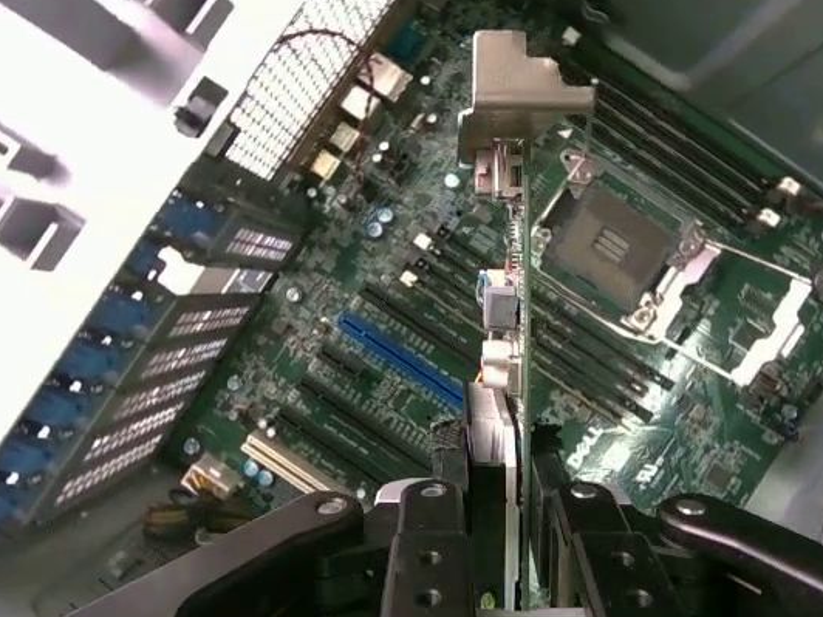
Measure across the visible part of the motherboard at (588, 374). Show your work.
True size ~ 30.1 cm
Endpoints: (286, 188), (760, 480)
Apparent size = sqrt((760 - 286)**2 + (480 - 188)**2) = 557 px
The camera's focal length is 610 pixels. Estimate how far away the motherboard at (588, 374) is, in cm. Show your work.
Depth = focal length * true size / apparent size = 610 * 30.1 / 557 = 33.0 cm
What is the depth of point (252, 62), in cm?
18.7
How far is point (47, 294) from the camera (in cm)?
18.3
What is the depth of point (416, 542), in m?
0.09
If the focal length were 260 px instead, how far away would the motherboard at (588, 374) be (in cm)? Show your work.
Depth = focal length * true size / apparent size = 260 * 30.1 / 557 = 14.1 cm
